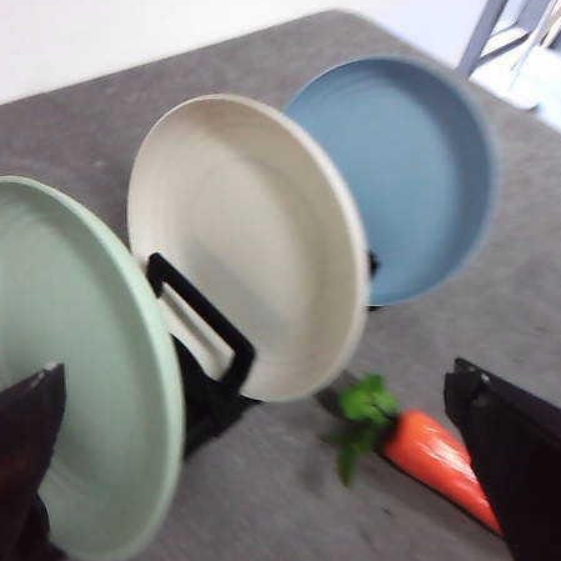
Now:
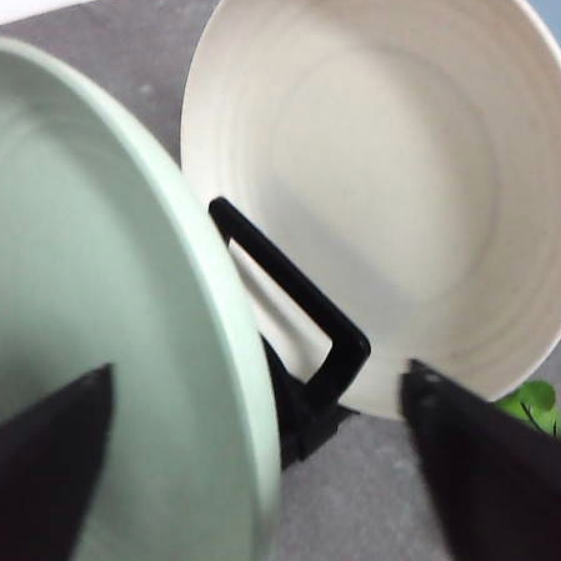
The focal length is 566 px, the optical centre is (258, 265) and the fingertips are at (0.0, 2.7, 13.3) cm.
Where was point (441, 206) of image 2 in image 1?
[296, 259]
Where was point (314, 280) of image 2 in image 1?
[219, 309]
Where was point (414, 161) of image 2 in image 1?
[278, 231]
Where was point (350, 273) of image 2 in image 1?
[246, 303]
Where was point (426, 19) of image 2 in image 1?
[274, 147]
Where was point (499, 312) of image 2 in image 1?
[330, 327]
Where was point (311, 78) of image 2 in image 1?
[214, 174]
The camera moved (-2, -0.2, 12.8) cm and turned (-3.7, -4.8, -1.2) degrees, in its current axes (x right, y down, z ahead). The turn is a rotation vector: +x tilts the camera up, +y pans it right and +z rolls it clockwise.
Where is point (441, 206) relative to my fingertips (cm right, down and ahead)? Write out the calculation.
Same point in image 1: (296, 259)
Lens distortion: small
With the camera's turn undone = (296, 259) rotated by (3.7, 4.8, 1.2) degrees = (345, 223)
Shift in x = 345 - 441 = -96 px
Pixels from centre = 345 - 258 = 87 px
Depth = (focal length * move right - pixels from centre * move ahead) / shift = (566 * (-2) - 87 * 12.8) / (-96) = (-1132 - 1113.6) / (-96) = -2245.6 / (-96) = 23.4 cm
Right of the camera = (x - centre x) * depth / focal length = (441 - 258) * 23.4 / 566 = 7.6 cm
Down from the camera = (y - centre y) * depth / focal length = (206 - 265) * 23.4 / 566 = -2.4 cm
Offset = (right, down, depth) - fingertips = (7.6, -2.4, 23.4) - (0.0, 2.7, 13.3) = (7.6, -5.1, 10.1) cm
Would closing now pinch that exact spot? no
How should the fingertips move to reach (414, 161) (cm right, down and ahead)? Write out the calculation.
Same point in image 1: (278, 231)
Lens distortion: small
With the camera's turn undone = (278, 231) rotated by (3.7, 4.8, 1.2) degrees = (327, 195)
Shift in x = 327 - 414 = -87 px
Pixels from centre = 327 - 258 = 69 px
Depth = (focal length * move right - pixels from centre * move ahead) / shift = (566 * (-2) - 69 * 12.8) / (-87) = (-1132 - 883.2) / (-87) = -2015.2 / (-87) = 23.2 cm
Right of the camera = (x - centre x) * depth / focal length = (414 - 258) * 23.2 / 566 = 6.4 cm
Down from the camera = (y - centre y) * depth / focal length = (161 - 265) * 23.2 / 566 = -4.3 cm
Offset = (right, down, depth) - fingertips = (6.4, -4.3, 23.2) - (0.0, 2.7, 13.3) = (6.4, -7.0, 9.9) cm
Would closing now pinch that exact spot? no
